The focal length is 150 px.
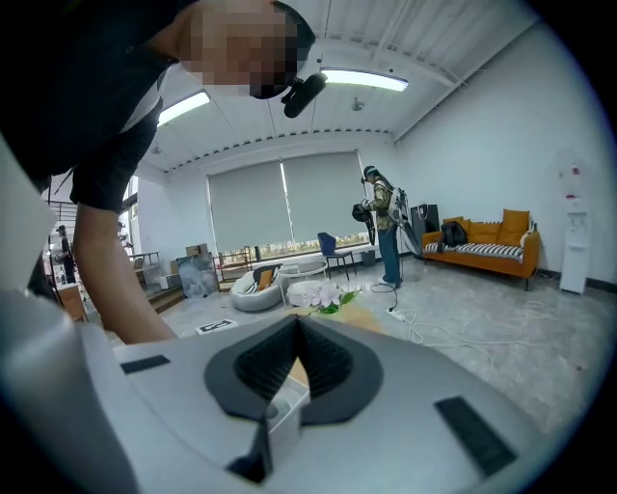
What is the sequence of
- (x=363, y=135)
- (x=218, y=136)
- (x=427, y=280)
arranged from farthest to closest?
1. (x=363, y=135)
2. (x=218, y=136)
3. (x=427, y=280)

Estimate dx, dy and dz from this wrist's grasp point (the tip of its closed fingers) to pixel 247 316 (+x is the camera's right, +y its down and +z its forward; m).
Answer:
(-0.701, 0.847, 1.585)

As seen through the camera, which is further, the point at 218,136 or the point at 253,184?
the point at 253,184

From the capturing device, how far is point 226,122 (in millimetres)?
1934

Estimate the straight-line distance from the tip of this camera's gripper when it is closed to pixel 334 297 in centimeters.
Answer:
42.7

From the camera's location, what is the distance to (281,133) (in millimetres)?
2643

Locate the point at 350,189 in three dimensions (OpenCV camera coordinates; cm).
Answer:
(112.3, -134.4, 322.6)

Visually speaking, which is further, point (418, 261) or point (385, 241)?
point (418, 261)

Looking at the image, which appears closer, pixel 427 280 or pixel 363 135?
pixel 427 280

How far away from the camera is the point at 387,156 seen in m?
2.98

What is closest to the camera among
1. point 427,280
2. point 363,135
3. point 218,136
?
point 427,280

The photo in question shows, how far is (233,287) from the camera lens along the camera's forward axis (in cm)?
211.7

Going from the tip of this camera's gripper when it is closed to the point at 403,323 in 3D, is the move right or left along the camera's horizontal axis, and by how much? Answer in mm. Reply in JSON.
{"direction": "right", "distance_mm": 893}

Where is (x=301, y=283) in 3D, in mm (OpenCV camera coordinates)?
(-22, 499, 1942)

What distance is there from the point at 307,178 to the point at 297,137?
96.6cm

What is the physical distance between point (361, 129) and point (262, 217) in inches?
122.61

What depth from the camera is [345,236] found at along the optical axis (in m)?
3.35

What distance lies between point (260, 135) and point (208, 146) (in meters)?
1.15

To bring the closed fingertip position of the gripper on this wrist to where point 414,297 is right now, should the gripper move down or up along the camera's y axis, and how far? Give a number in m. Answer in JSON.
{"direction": "down", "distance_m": 0.536}

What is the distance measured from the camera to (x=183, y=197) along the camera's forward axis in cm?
294.3

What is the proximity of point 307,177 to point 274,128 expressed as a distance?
1.26m

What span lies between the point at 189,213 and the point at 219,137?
6.265ft

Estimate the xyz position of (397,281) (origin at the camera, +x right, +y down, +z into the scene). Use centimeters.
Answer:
(133.5, 49.1, 181.5)

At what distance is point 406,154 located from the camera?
2.73 meters

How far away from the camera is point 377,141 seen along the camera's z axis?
289.8cm

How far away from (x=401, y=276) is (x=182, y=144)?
4.70 meters

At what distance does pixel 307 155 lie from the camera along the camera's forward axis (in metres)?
3.12
